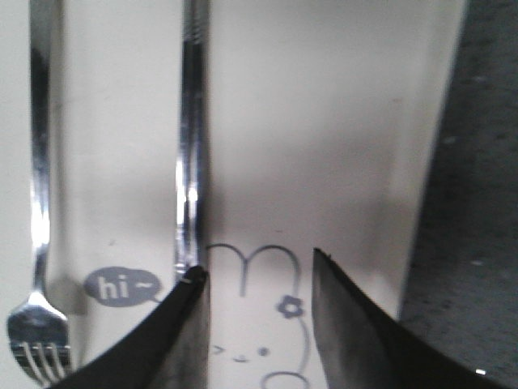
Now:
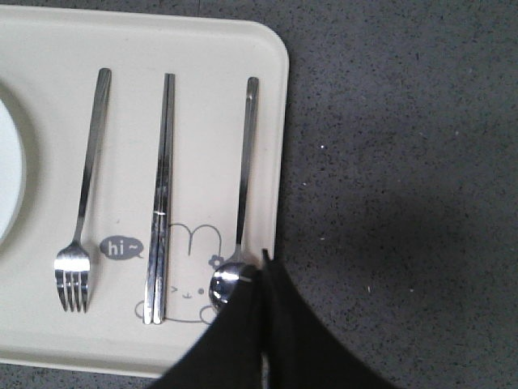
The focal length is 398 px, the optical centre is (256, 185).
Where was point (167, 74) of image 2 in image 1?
out of view
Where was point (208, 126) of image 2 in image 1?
[273, 54]
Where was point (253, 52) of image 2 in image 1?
out of view
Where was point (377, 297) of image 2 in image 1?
out of view
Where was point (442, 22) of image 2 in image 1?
out of view
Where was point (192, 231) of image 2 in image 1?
[247, 257]
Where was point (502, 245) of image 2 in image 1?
out of view
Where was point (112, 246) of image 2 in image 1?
[106, 285]
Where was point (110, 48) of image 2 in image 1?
out of view
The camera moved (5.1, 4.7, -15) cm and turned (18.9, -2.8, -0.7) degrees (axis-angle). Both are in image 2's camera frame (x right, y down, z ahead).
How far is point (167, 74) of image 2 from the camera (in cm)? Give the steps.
Match in image 1: out of view, so can't triangulate
Depth ≈ 31.2 cm
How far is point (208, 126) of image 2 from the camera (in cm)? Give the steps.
Match in image 1: (273, 54)
Lens distortion: small
Corrected for the turn = (273, 54) rotated by (-18.9, 2.8, 0.7) degrees = (292, 190)
Parallax in x = 292 − 208 = 84 px
Pixels from centre = 292 − 256 = 36 px
Depth = (focal length × move right − pixels from centre × move ahead) / parallax = (398 × 5.1 − 36 × (-15)) / 84 = (2029.8 − (-540)) / 84 = 2569.8 / 84 = 30.6 cm
